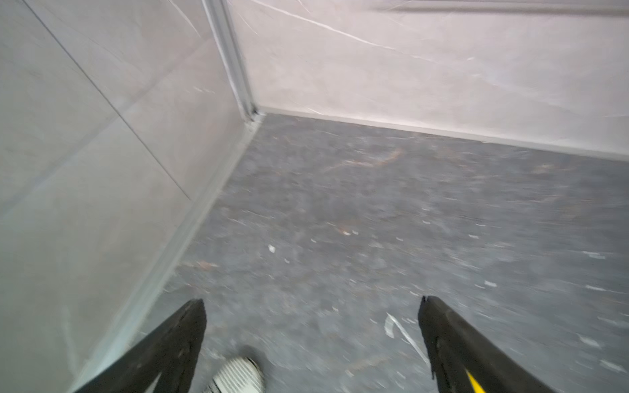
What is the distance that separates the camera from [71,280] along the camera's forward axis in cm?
31.8

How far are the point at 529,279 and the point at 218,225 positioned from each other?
0.51 metres

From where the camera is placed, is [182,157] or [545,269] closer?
[545,269]

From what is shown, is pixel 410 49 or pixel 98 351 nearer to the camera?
pixel 98 351

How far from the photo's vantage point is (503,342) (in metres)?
0.30

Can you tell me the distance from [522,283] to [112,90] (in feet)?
2.18

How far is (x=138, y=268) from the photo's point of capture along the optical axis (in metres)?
0.41

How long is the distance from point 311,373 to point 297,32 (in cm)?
54.8

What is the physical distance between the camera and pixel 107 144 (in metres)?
0.33

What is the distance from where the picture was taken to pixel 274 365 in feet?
0.98

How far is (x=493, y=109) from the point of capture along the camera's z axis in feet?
1.52

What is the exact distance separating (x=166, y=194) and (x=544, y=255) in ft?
2.21

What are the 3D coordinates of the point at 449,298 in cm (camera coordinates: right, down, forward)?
(19.6, 13.8, 33.4)

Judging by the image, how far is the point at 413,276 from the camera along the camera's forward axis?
35.3cm

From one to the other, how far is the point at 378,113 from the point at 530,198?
0.33 metres

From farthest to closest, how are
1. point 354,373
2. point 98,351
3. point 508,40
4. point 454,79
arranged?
point 454,79 > point 508,40 > point 98,351 > point 354,373

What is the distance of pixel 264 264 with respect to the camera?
37.1 cm

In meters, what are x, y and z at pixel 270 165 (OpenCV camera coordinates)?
(-0.096, -0.065, 0.485)

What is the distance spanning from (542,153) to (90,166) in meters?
0.82

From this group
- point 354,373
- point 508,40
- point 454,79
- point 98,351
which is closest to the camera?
point 354,373

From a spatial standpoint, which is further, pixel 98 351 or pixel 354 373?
pixel 98 351

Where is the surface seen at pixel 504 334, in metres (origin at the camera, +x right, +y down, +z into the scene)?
(0.252, 0.172, 0.309)

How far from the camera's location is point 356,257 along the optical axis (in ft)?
1.22
